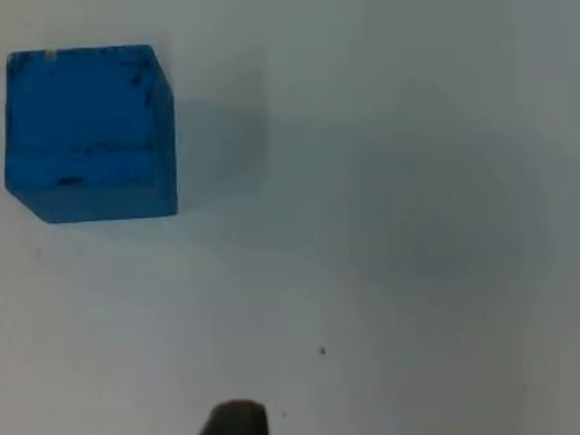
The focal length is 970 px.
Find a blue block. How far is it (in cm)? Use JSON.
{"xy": [88, 109], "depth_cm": 32.8}
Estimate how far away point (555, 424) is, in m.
0.35
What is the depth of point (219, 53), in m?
0.39
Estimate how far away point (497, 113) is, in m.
0.38
